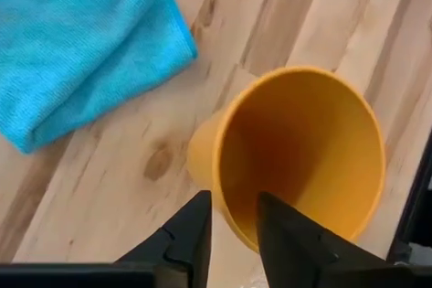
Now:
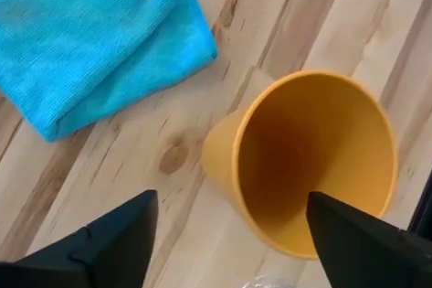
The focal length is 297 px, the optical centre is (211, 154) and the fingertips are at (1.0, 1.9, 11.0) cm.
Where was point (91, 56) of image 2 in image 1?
[65, 62]
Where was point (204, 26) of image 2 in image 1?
[182, 25]
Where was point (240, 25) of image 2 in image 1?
[220, 23]
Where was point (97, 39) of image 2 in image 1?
[70, 44]
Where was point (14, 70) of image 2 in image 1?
out of view
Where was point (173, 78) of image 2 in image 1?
[152, 80]
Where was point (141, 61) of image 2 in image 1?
[118, 65]
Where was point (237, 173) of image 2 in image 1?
[219, 177]
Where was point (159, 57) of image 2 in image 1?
[137, 59]
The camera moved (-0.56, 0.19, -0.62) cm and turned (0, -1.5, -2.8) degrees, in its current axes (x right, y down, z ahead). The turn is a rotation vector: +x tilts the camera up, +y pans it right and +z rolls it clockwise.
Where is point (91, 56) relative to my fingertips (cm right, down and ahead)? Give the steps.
In image 1: (65, 62)
Lens distortion: small, but the point shifts too little to triangulate reliably
Estimated depth ~ 20.5 cm
Right of the camera = (x - centre x) * depth / focal length = (91 - 211) * 20.5 / 297 = -8.3 cm
Down from the camera = (y - centre y) * depth / focal length = (56 - 154) * 20.5 / 297 = -6.8 cm
From the fingertips = (right, down, depth) - fingertips = (-8.3, -6.8, 20.5) - (1.0, 1.9, 11.0) = (-9.3, -8.7, 9.5) cm
Is that point where the fingertips would close? no
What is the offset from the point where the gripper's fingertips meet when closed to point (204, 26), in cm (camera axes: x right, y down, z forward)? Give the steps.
In image 1: (182, 25)
Lens distortion: small
Without the rotation = (182, 25) rotated by (0, 1.5, 2.8) degrees = (196, 24)
Disparity in x = 196 - 204 = -8 px, too small to triangulate
Estimated depth ~ 23.1 cm
Right of the camera ~ -0.6 cm
Down from the camera ~ -10.1 cm
From the fingertips = (right, down, depth) - fingertips = (-0.6, -10.1, 23.1) - (1.0, 1.9, 11.0) = (-1.6, -12.0, 12.1) cm
Is that point where the fingertips would close? no
